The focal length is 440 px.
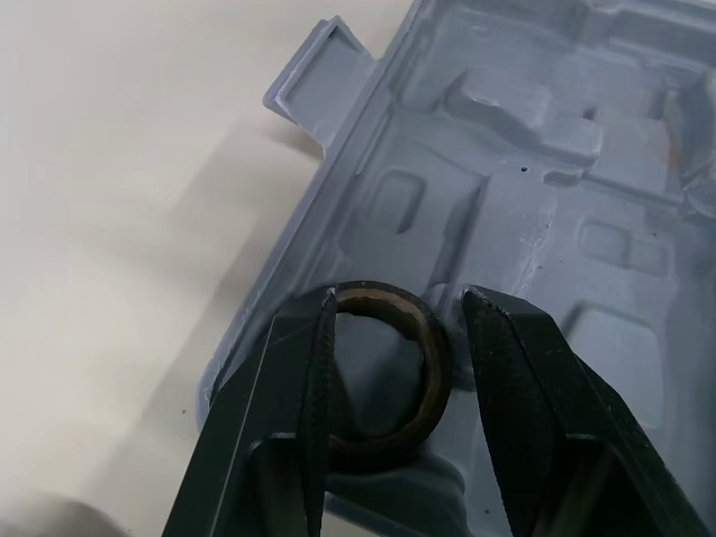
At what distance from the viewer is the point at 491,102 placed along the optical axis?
0.467ft

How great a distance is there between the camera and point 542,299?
0.386 feet

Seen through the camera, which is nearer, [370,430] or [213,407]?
[213,407]

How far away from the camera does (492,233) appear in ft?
0.411

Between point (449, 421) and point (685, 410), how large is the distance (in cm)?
5.9

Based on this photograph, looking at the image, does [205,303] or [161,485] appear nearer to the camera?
[161,485]

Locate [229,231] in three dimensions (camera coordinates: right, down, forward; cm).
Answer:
(-3.7, -1.0, 12.6)

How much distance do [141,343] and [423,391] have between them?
71 mm

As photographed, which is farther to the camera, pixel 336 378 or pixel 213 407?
pixel 336 378

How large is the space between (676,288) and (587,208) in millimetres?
33

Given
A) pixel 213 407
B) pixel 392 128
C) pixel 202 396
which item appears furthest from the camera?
pixel 392 128

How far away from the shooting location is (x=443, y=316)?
10.6 cm

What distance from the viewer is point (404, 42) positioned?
0.150 metres

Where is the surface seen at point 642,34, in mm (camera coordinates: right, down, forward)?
(109, -90, 167)

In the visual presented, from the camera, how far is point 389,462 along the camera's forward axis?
9.1cm

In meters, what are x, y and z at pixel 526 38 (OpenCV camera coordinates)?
(0.066, -0.090, 0.171)

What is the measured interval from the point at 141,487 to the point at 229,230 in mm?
67

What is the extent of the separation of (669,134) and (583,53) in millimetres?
47

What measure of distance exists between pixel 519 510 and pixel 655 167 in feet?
0.406

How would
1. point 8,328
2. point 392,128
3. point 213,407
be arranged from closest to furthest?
point 213,407
point 8,328
point 392,128

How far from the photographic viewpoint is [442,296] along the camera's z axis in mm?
111

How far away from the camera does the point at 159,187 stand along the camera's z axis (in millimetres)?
134

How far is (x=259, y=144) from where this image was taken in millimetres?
142
